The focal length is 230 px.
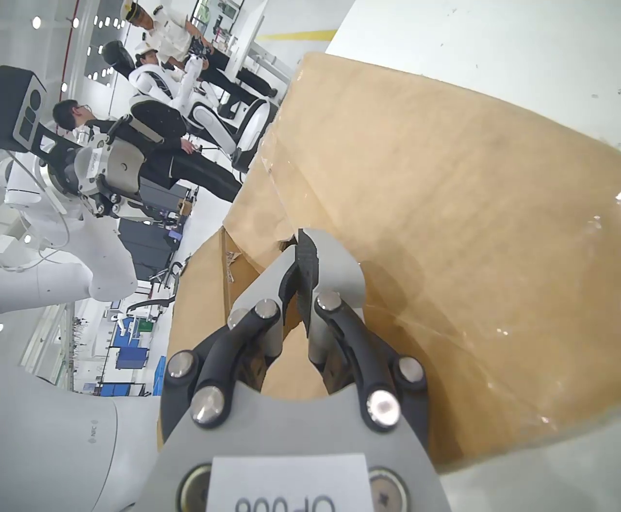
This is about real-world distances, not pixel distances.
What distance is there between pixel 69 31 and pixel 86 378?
23.783ft

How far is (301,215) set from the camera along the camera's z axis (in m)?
0.185

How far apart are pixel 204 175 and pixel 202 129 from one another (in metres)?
0.629

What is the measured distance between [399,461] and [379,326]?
0.219 feet

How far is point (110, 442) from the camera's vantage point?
0.367 metres

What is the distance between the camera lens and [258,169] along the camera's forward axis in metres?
0.263

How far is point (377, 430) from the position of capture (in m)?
0.052

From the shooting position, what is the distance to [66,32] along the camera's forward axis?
423.5cm

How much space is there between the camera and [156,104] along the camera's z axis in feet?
0.777

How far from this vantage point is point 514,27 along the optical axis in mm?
204

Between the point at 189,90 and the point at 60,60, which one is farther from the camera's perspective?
the point at 60,60

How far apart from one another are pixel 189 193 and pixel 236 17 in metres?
3.866

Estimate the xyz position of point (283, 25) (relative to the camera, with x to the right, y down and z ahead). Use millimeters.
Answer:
(-255, -3093, 3068)

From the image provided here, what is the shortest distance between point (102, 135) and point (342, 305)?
1.068 ft

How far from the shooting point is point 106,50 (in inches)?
58.49

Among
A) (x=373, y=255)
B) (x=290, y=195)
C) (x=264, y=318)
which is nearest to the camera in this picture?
(x=264, y=318)

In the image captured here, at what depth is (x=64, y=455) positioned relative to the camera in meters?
0.315

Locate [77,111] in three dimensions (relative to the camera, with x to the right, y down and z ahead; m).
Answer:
(-1.476, -0.898, 1.420)

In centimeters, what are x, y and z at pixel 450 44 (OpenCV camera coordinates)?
(18.9, -25.8, 27.0)

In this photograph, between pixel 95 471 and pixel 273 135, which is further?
pixel 95 471

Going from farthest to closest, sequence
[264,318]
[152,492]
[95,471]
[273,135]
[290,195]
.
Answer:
[95,471] > [273,135] > [290,195] > [264,318] > [152,492]

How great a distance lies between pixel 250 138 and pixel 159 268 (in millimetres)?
3696

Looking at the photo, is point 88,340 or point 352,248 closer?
point 352,248
